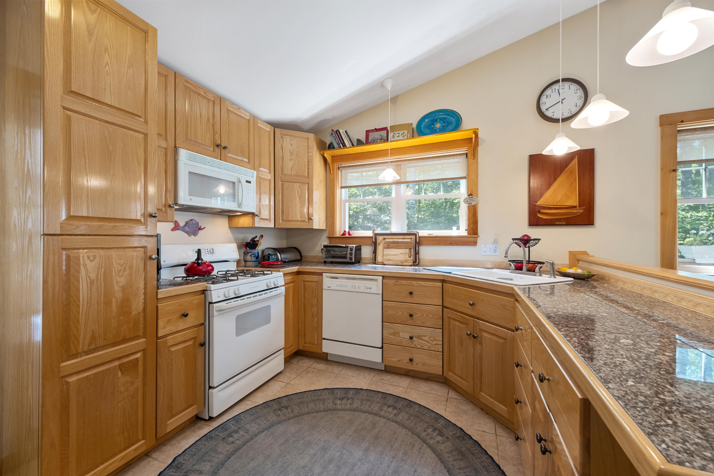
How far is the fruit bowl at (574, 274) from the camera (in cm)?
190.9
